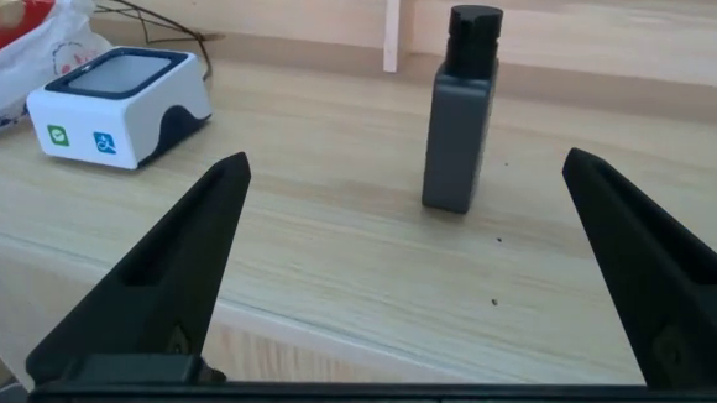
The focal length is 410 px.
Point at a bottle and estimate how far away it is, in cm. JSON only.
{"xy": [462, 114], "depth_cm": 24.4}
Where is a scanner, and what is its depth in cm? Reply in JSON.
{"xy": [116, 124], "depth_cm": 29.8}
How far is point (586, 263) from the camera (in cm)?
24.7
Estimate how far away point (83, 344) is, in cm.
6.2
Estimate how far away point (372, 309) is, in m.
0.217
